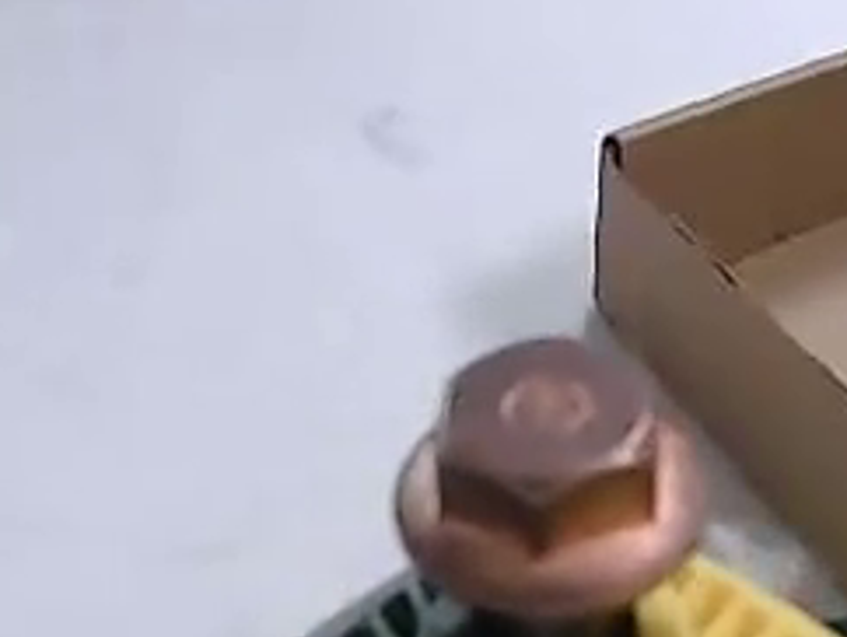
[request] Would you mind estimating how wide the copper bolt at column 551, row 498 is, in mm?
[reply] 19mm
[request] Guess how far the copper bolt at column 551, row 498 is from the lens. I need it in mm.
[reply] 102mm
